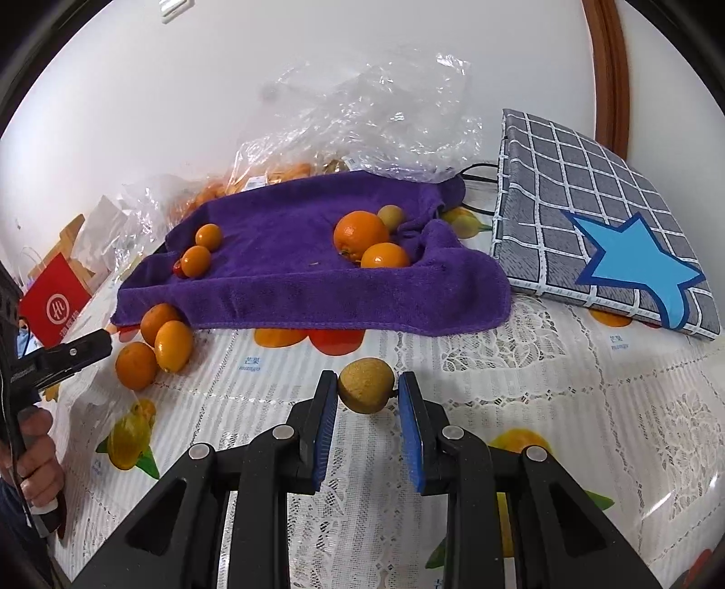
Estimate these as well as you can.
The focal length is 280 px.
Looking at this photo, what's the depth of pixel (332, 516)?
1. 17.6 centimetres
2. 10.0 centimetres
2. 10.0 centimetres
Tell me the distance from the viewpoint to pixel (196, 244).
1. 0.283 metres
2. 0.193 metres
1. 0.283 metres
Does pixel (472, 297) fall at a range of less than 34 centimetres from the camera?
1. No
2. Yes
2. Yes
